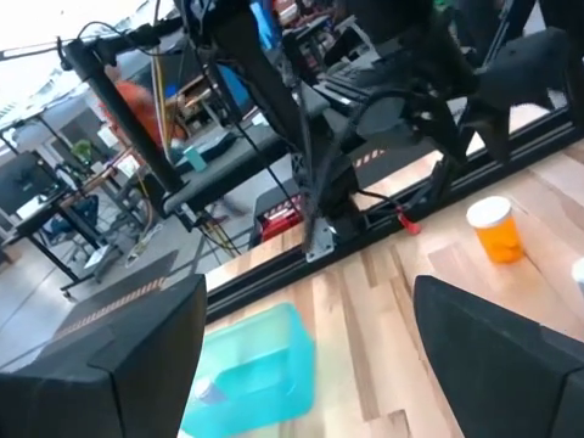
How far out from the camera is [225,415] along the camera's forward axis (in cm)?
44.9

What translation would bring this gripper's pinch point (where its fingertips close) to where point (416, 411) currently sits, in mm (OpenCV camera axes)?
(112, 162, 263)

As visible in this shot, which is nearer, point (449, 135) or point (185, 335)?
point (185, 335)

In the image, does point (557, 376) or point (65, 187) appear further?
point (65, 187)

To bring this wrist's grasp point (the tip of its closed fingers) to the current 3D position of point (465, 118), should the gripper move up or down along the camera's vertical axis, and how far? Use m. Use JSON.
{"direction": "up", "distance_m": 0.106}

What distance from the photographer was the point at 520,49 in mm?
286

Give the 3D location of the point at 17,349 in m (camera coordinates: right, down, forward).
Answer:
(-2.687, 1.280, 3.697)

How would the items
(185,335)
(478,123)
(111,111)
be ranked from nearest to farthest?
(185,335)
(478,123)
(111,111)

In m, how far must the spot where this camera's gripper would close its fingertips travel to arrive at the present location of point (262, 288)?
0.567

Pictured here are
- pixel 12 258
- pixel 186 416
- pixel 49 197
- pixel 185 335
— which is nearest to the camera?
pixel 185 335

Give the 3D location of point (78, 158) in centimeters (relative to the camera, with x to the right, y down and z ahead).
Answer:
(-249.3, -70.3, 447.7)

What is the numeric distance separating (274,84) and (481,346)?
0.496 meters

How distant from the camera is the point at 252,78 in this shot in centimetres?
51.1

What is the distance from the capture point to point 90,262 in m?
4.081

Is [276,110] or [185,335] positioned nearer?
[185,335]

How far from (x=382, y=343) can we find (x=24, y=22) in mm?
4293

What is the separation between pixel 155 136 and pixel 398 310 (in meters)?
0.708

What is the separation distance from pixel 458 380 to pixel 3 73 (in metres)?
5.297

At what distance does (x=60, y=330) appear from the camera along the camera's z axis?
11.454 feet

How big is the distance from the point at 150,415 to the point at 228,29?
0.500 meters

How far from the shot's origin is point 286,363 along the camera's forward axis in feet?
1.699

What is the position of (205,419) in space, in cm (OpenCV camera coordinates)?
(-10.2, 23.4, 45.3)

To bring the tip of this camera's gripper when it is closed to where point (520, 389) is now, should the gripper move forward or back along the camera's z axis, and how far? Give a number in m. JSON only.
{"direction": "back", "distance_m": 0.042}

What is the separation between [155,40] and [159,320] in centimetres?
102.0

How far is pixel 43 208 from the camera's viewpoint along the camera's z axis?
12.310 feet

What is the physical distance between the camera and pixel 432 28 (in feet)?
1.011

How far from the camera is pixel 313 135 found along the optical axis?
555 millimetres
